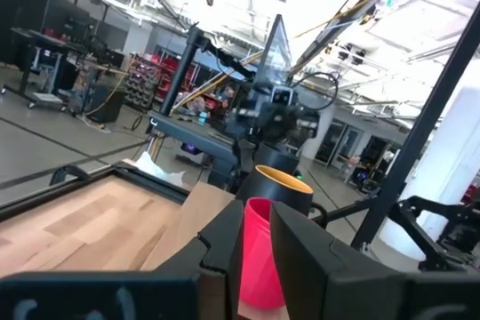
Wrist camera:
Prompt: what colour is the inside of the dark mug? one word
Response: Orange

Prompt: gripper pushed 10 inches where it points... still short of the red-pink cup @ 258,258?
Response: no

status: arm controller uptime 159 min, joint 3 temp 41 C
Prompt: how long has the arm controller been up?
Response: The arm controller has been up for 159 min.

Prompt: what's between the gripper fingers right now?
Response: a red-pink cup

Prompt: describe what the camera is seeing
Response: A wrist-camera view of gripper fingers around a red-pink cup, with a dark mug behind it, a wooden work surface to the left and a robot arm in a large lab or workshop.

